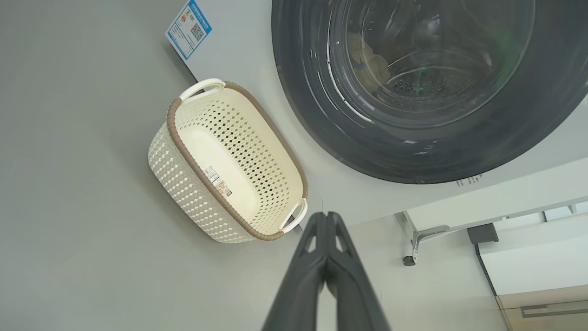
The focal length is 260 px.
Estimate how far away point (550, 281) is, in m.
3.33
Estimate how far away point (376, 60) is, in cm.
47.6
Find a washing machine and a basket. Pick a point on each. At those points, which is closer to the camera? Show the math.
Washing machine: pixel (434, 93), depth: about 45.7 cm
Basket: pixel (224, 166), depth: about 61.1 cm
Depths: 45.7 < 61.1
Closer: washing machine
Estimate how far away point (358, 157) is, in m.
0.50
